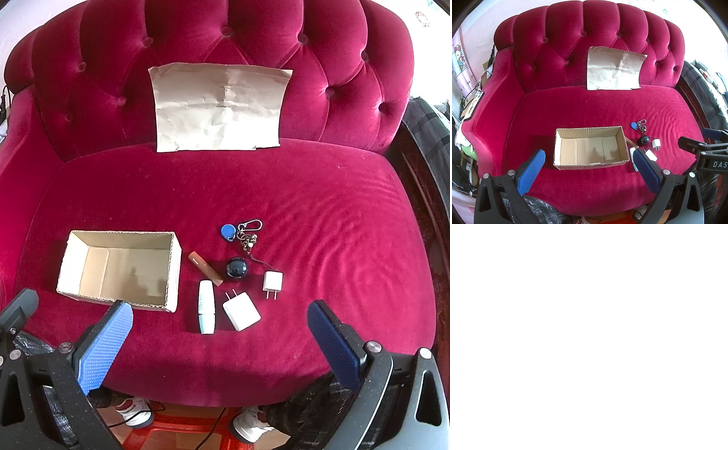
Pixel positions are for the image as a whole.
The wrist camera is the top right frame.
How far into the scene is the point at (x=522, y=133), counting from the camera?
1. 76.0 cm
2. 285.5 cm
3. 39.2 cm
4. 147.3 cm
3.
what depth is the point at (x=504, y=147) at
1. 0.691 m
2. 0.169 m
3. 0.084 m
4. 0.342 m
4.
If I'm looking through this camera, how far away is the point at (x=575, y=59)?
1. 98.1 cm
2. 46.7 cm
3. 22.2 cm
2.
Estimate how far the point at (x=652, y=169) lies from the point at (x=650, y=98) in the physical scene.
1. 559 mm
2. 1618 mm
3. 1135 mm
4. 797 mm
1.
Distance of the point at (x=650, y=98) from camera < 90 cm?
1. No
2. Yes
2.
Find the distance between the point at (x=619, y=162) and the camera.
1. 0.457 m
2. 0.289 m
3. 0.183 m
2.
